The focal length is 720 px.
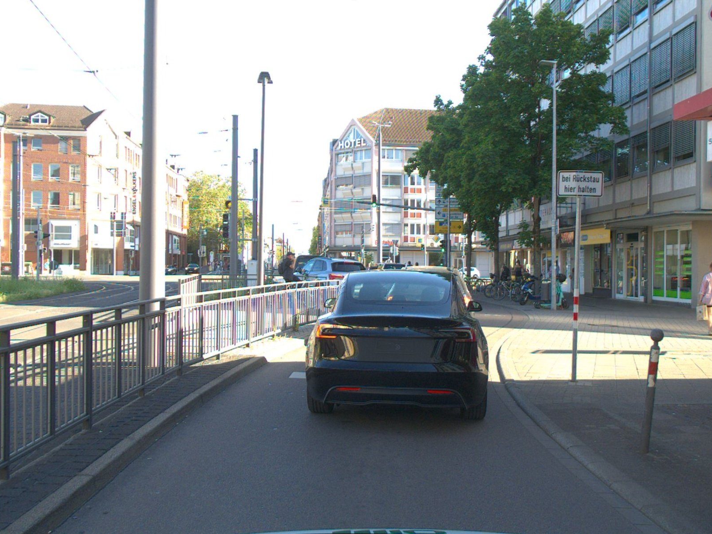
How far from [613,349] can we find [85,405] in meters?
9.55

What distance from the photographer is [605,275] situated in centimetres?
3653

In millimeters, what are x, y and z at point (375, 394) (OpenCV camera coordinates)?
(178, 1100, 6529)

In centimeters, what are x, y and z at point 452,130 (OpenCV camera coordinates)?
(460, -619, 3421)

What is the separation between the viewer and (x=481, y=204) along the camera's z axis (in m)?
34.2

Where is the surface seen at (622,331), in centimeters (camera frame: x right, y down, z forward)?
(627, 145, 1694)

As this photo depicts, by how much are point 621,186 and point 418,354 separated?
28.4 metres

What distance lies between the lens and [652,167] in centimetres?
2937

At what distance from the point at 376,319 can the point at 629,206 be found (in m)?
27.8

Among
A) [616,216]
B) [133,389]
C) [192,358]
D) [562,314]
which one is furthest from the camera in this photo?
[616,216]

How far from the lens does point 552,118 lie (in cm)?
2746

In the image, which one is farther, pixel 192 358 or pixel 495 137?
pixel 495 137

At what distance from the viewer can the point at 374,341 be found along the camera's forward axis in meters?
6.32

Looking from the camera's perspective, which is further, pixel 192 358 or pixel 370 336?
pixel 192 358

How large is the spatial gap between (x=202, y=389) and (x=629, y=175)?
27.6m

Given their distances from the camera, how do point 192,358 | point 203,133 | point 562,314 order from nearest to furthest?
point 192,358 < point 562,314 < point 203,133

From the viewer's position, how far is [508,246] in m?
45.1

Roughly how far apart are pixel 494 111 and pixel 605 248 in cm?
1155

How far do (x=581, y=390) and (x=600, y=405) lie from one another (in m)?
0.97

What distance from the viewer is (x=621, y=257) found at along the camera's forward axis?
32810 mm

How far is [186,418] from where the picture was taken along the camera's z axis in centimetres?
693

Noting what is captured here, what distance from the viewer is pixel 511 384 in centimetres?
925
